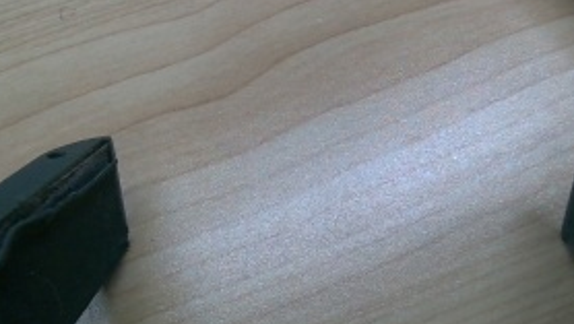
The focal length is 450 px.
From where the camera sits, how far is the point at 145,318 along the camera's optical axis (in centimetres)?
9.2

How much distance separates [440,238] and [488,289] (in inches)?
0.55

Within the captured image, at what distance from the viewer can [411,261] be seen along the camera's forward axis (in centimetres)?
9.4

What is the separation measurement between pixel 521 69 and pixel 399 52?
3.1 cm

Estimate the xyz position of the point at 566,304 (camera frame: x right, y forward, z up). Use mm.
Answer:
(58, 89, -30)

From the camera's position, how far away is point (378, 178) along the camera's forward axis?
10.1cm

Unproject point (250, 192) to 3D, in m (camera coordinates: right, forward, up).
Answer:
(-0.008, 0.101, -0.007)

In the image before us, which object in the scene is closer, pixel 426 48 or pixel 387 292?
pixel 387 292

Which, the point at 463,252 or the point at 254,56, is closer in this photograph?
the point at 463,252

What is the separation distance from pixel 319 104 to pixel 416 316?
5.3cm

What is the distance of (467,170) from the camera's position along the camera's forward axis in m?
0.101

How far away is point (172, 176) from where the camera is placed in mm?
104

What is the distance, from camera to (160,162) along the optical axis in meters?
0.105

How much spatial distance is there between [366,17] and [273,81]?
0.103 ft

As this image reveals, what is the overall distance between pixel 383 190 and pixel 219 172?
0.122ft

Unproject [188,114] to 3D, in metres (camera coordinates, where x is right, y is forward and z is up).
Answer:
(-0.023, 0.109, 0.011)

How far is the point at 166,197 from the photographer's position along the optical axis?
10.2 cm

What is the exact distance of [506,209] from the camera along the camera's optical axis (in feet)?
0.319

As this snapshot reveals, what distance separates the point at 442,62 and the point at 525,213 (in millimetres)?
42

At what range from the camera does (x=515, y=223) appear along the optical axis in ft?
0.315

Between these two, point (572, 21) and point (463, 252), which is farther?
point (572, 21)
